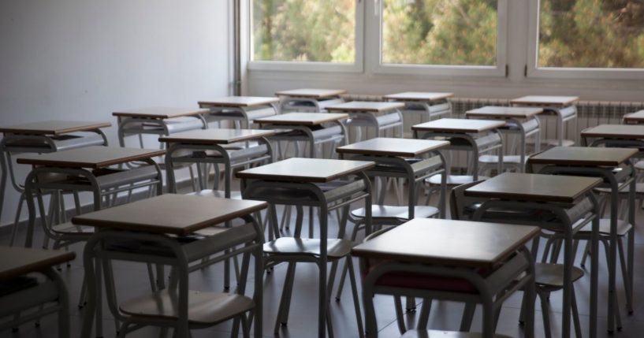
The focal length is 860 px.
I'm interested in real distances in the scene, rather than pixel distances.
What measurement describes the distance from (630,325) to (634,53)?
435 centimetres

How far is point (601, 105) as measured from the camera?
760cm

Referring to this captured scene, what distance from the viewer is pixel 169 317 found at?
2.60 metres

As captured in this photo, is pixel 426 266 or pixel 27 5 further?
pixel 27 5

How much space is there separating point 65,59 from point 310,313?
3.38m

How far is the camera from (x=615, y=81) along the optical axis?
7.77m

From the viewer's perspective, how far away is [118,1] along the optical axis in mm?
7121

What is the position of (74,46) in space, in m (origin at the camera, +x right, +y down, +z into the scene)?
(-1.91, -0.95, 6.64)

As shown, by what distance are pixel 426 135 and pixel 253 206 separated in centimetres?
263

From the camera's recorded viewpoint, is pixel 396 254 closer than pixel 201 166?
Yes

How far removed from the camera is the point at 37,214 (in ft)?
21.1

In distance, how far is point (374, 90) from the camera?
876cm

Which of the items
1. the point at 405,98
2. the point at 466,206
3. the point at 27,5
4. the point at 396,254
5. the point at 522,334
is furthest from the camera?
the point at 405,98

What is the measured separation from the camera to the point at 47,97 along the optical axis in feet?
21.0

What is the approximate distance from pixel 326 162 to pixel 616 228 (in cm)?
136

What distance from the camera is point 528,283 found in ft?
8.18

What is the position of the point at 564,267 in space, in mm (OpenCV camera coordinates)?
(887, 360, 3141)

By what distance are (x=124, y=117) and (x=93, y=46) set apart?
2.20 feet

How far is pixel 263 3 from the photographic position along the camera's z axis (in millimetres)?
9164

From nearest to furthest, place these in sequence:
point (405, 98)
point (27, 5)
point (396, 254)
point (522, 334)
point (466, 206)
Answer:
point (396, 254) < point (466, 206) < point (522, 334) < point (27, 5) < point (405, 98)

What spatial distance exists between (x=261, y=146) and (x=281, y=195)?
153 centimetres

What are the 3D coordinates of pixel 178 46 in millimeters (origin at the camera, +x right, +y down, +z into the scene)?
(-1334, -1143, 7996)

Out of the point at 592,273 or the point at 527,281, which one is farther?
the point at 592,273
